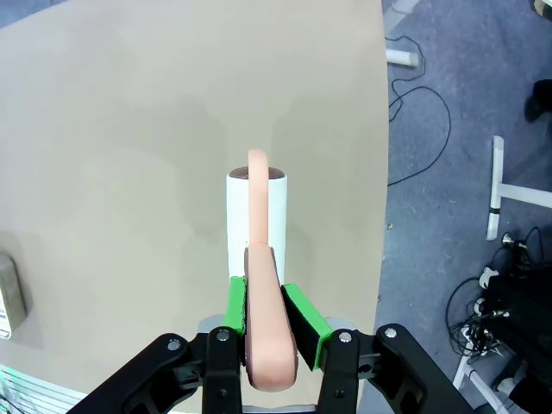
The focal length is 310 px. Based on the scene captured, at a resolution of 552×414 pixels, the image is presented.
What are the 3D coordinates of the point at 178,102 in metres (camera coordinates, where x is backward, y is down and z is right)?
(-0.321, -0.123, -0.109)

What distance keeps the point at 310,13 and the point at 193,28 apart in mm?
135

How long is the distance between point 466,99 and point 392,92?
0.353 m

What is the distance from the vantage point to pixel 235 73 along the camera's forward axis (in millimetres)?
318

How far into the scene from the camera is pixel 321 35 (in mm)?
311

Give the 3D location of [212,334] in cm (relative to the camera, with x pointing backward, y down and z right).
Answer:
(-10.2, 4.3, -2.2)

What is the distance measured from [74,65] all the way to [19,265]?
30.2 centimetres

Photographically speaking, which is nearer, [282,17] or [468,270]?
[282,17]

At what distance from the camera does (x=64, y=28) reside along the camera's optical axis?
0.968ft

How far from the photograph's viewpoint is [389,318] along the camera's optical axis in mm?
1217

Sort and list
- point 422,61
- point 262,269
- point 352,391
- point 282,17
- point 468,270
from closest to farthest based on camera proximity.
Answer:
point 352,391
point 262,269
point 282,17
point 422,61
point 468,270

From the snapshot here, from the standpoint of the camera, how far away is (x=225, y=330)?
104mm

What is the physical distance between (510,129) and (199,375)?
1.545m

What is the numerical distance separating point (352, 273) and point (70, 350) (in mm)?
436

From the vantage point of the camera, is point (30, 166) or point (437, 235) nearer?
point (30, 166)

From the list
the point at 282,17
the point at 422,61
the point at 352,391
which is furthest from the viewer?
the point at 422,61

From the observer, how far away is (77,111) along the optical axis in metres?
0.318

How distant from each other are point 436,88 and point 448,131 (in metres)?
0.181

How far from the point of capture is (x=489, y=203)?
1.150 meters

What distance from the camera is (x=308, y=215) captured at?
0.346 m

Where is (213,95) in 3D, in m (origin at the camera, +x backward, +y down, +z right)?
(-0.321, -0.129, -0.070)

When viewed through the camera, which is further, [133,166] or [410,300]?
[410,300]

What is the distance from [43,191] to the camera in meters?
0.333
